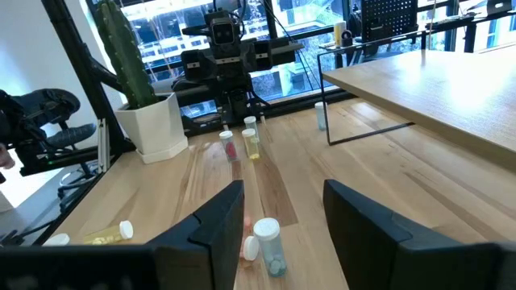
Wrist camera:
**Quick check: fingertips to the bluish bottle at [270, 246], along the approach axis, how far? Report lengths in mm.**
Around 112 millimetres forward.

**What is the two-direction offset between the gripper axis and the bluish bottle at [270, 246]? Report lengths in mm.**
Go 3 millimetres left and 131 millimetres down.

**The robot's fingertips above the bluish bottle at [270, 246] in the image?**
Yes.

